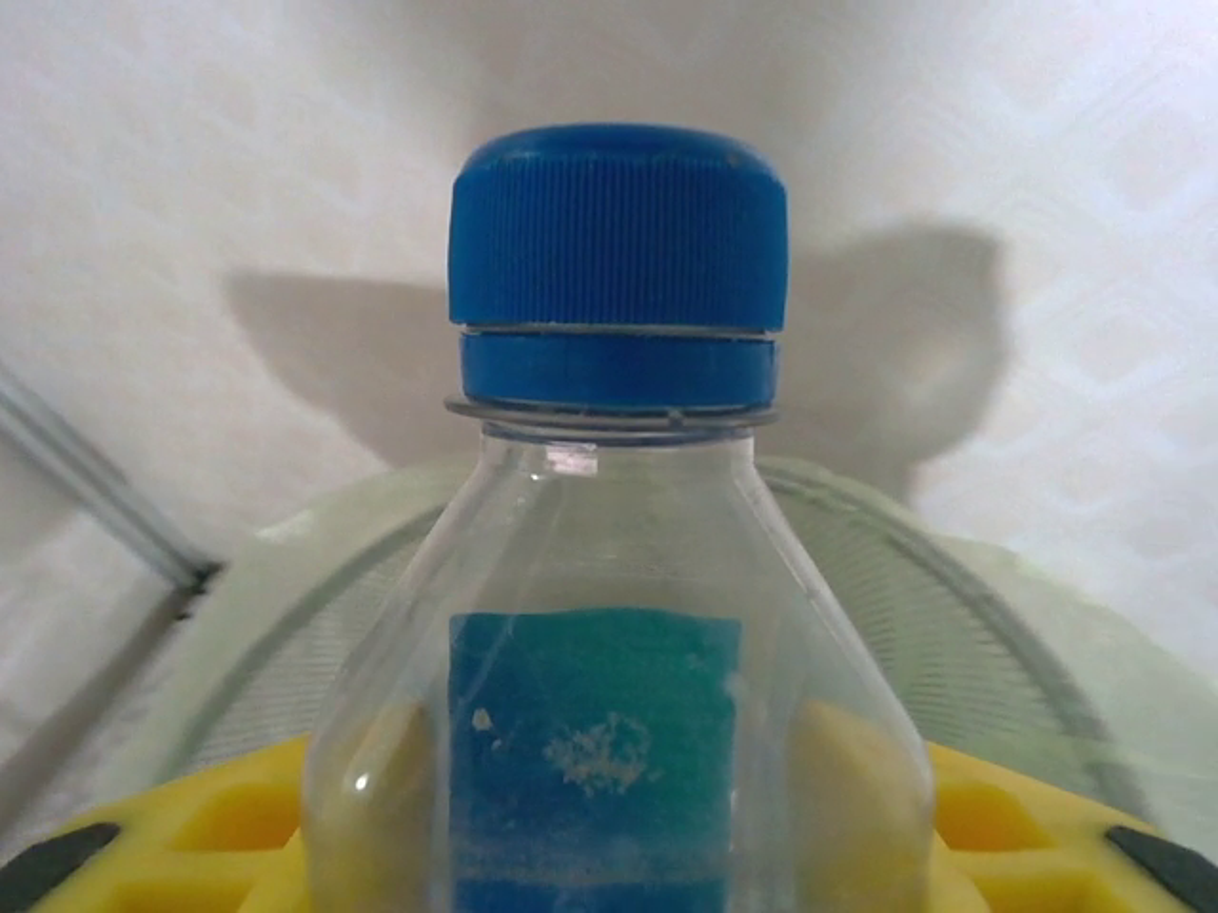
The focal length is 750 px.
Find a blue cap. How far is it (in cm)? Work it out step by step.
Location: (619, 248)
Endpoints: (618, 126), (618, 409)
Apparent size = 409 - 126 = 283 px
Actual size ≈ 2.6 cm
Depth = focal length * actual size / apparent size = 750 * 2.6 / 283 = 6.9 cm
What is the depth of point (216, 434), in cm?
53.9
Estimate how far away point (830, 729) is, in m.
0.075
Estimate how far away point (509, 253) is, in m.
0.069
